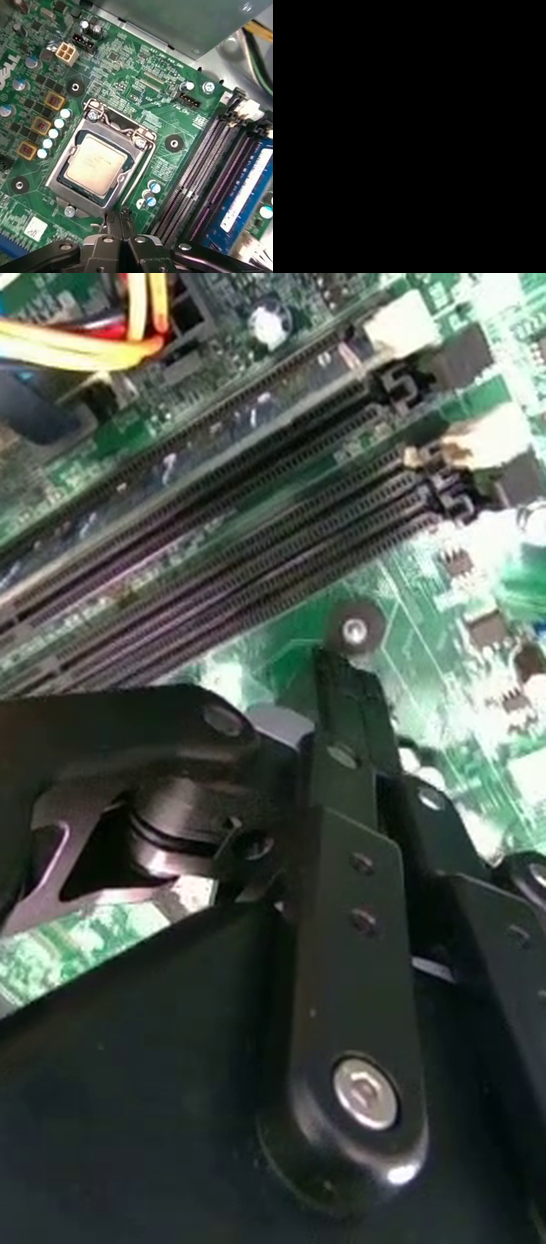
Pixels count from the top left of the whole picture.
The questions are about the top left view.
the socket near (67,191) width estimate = 5.3 cm
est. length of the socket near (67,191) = 7.5 cm
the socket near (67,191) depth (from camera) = 16.5 cm
